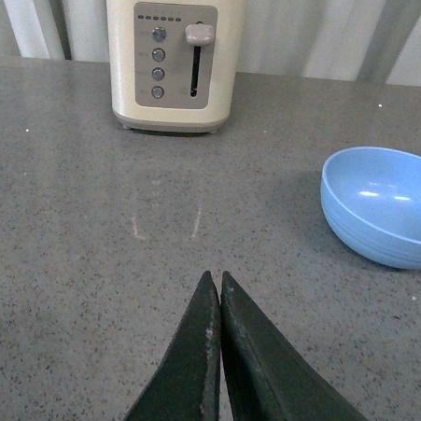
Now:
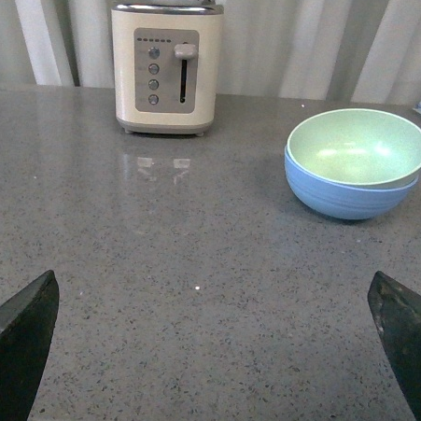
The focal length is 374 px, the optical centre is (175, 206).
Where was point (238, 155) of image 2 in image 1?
[259, 162]
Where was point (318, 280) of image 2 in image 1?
[369, 366]
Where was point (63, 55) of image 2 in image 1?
[50, 22]
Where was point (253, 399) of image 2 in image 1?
out of view
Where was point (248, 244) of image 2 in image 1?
[277, 304]
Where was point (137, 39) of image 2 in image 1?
[138, 17]
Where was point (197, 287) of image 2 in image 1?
hidden
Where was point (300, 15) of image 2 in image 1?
out of view
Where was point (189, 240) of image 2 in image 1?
hidden
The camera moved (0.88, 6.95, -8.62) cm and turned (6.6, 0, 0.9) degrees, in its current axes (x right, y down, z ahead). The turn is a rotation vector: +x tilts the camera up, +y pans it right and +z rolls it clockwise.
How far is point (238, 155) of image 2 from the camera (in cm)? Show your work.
In image 1: (259, 162)
Lens distortion: small
Without the rotation = (259, 162) rotated by (-6.6, 0, -0.9) degrees = (258, 204)
Shift in y = 204 - 155 = 49 px
Pixels from centre = 204 - 206 = -2 px
Depth = (focal length × move down - pixels from centre × move ahead) / shift = (374 × 6.95 - (-2) × (-8.62)) / 49 = (2599.3 - 17.24) / 49 = 2582.06 / 49 = 52.7 cm
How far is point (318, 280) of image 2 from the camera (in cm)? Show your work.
In image 1: (369, 366)
Lens distortion: small
Without the rotation = (369, 366) rotated by (-6.6, 0, -0.9) degrees = (383, 417)
Shift in y = 417 - 280 = 137 px
Pixels from centre = 417 - 206 = 211 px
Depth = (focal length × move down - pixels from centre × move ahead) / shift = (374 × 6.95 - 211 × (-8.62)) / 137 = (2599.3 - (-1818.82)) / 137 = 4418.12 / 137 = 32.2 cm
